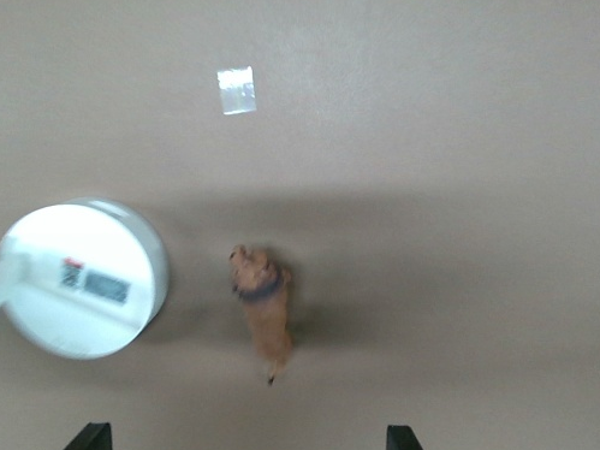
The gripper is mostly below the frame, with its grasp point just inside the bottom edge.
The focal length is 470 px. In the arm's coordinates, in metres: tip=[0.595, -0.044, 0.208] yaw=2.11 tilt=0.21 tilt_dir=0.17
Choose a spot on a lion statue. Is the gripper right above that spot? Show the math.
Lion statue: pixel (262, 308)
Spot straight below the gripper: (282, 288)
Error right in the picture ~ -0.012 m
Error up in the picture ~ -0.013 m
Picture right, in the arm's axes = (cos(yaw), sin(yaw)) = (cos(2.11), sin(2.11)) = (-0.513, 0.858)
Picture up, in the arm's axes = (-sin(yaw), cos(yaw)) = (-0.858, -0.513)
Move = error right * picture right + error up * picture up = -0.012 * (-0.513, 0.858) + (-0.013) * (-0.858, -0.513) = (0.017, -0.004) m
Target = tip + move = (0.595, -0.044) + (0.017, -0.004) = (0.612, -0.048) m
Distance to move = sqrt(0.017**2 + (-0.004)**2) = 0.017 m
Lined up (within 0.02 m)? 0.017 < 0.02, so yes
